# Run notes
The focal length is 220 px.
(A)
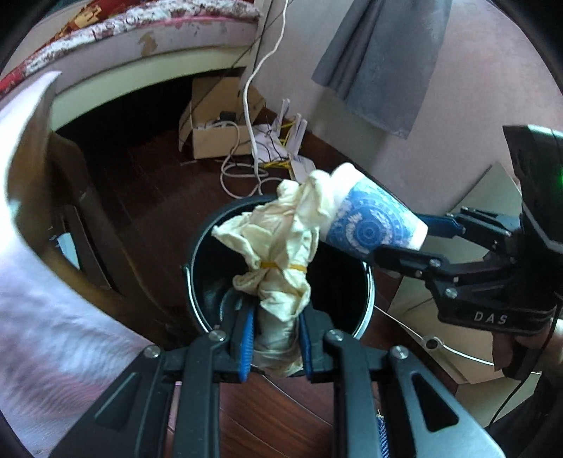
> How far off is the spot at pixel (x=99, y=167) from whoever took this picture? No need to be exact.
It's about 56 cm away.
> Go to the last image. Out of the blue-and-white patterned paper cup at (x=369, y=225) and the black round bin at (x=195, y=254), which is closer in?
The blue-and-white patterned paper cup is in front.
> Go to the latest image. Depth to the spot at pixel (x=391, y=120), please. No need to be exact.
Roughly 39 cm.
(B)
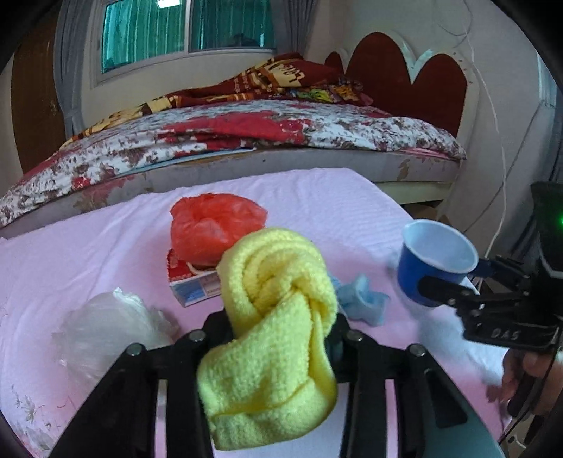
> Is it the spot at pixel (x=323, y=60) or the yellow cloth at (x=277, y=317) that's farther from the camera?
Looks like the spot at pixel (x=323, y=60).
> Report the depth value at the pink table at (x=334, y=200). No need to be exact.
Close to 33 cm.
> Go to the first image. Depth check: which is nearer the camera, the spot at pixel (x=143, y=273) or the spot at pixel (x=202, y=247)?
It looks like the spot at pixel (x=202, y=247) is nearer.
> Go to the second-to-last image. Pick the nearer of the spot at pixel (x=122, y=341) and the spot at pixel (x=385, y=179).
the spot at pixel (x=122, y=341)
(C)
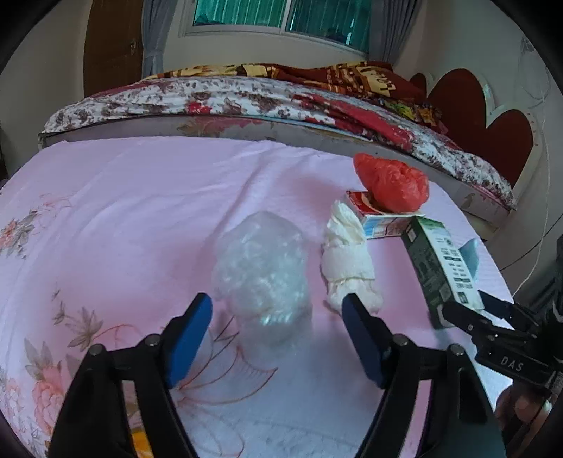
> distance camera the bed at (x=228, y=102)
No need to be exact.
The camera is 38 cm from the bed at (x=228, y=102).
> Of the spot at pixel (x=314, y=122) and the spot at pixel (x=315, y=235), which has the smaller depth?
The spot at pixel (x=315, y=235) sits closer.
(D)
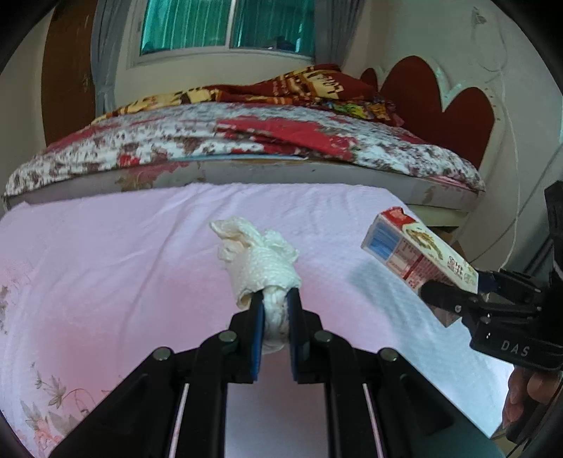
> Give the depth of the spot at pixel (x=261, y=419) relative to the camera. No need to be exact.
The spot at pixel (x=261, y=419) sits about 13 cm away.
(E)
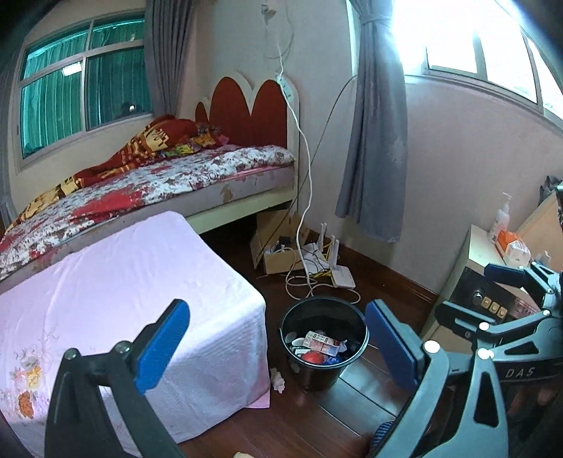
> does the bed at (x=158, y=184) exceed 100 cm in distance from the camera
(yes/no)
no
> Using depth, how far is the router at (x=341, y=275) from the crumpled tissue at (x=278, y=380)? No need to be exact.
I get 58 cm.
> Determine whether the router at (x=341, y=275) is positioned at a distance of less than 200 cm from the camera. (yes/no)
yes
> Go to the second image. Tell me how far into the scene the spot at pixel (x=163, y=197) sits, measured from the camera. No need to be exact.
34 cm from the camera.
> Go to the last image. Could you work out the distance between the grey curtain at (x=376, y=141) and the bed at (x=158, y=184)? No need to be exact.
I get 83 cm.
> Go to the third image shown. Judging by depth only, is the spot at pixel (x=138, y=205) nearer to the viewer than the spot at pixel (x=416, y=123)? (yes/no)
yes
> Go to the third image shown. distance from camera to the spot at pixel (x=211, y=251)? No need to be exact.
Somewhere near 18 cm.
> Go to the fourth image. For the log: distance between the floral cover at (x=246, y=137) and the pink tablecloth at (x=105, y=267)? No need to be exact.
About 36 cm apart.
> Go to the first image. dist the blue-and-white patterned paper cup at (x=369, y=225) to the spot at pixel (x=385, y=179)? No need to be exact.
It comes to 66 cm.
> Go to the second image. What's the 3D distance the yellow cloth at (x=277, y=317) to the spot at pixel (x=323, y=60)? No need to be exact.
Looks like 211 cm.
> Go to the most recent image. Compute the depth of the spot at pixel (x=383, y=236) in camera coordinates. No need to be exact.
I'd estimate 73 cm.
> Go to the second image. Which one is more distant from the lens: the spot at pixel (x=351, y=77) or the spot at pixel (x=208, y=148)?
That's the spot at pixel (x=351, y=77).
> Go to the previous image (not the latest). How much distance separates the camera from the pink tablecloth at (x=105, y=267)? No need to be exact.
About 21 cm.
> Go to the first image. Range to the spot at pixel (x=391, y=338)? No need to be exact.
Around 48 cm.
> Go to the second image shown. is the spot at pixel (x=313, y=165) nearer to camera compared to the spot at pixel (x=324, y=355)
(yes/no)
no
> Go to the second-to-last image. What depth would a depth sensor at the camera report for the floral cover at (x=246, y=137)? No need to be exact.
Around 42 cm.
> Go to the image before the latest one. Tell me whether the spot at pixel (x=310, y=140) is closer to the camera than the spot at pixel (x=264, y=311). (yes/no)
no
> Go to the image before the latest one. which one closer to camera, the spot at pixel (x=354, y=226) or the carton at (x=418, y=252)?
Looks like the carton at (x=418, y=252).
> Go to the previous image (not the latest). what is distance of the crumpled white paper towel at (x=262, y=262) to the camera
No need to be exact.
Estimated at 12 cm.
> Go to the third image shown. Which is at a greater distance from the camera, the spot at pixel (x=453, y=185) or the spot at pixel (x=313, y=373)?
The spot at pixel (x=453, y=185), it's more distant.
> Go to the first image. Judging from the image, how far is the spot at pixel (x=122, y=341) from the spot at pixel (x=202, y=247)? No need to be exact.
Approximately 16 cm.
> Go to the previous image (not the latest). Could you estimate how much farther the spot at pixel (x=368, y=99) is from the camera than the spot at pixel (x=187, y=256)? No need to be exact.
Approximately 78 cm.
